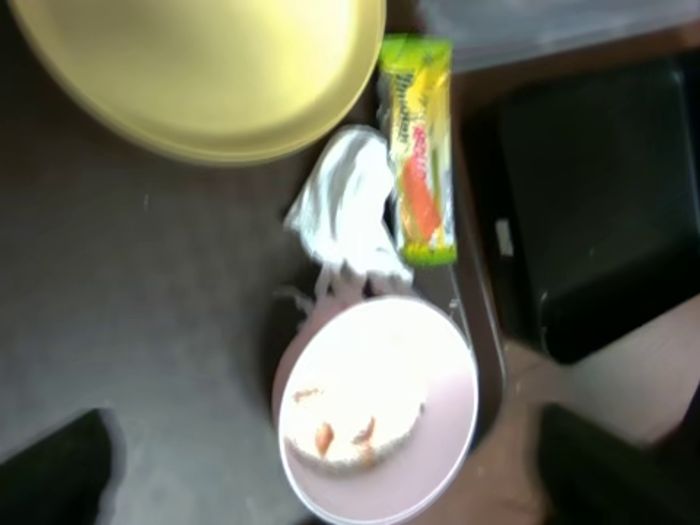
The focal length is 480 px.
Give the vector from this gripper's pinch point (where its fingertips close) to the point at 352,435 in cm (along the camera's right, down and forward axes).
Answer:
(0.8, 6.6, 17.8)

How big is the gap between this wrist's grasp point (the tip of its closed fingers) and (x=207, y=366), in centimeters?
16.9

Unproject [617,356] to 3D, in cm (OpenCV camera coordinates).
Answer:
(22.4, 7.9, 41.1)

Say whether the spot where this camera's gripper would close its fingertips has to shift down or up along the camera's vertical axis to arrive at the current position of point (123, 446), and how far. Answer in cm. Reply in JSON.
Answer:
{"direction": "down", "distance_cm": 5.9}

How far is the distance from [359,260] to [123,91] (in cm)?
14.6

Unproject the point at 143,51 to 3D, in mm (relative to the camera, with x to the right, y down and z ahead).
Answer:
(-103, -105, 227)

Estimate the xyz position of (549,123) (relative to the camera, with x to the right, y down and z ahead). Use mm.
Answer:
(147, -103, 360)

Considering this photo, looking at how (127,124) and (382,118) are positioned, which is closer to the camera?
(127,124)

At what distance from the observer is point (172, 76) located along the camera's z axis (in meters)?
0.23

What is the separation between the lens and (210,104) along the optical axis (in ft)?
0.80

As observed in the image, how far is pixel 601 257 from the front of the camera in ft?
1.29

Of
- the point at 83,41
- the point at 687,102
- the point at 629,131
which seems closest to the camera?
the point at 83,41

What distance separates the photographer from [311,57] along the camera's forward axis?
268 millimetres

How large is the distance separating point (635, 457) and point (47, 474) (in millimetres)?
88

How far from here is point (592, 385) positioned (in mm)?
398

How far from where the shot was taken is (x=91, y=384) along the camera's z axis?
221mm

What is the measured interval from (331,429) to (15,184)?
0.20 metres

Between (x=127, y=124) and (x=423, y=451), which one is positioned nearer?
(x=127, y=124)

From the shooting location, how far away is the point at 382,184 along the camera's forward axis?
26.7 cm

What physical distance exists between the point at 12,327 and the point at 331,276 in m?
0.16

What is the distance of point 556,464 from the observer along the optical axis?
0.09 metres

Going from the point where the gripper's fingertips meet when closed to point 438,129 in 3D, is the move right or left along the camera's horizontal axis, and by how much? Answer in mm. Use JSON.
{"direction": "right", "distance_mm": 59}

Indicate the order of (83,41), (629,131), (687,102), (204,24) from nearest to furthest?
(83,41), (204,24), (629,131), (687,102)

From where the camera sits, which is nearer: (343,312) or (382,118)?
(343,312)

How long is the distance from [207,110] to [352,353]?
156 mm

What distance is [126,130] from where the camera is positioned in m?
0.22

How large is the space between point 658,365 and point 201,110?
43.8cm
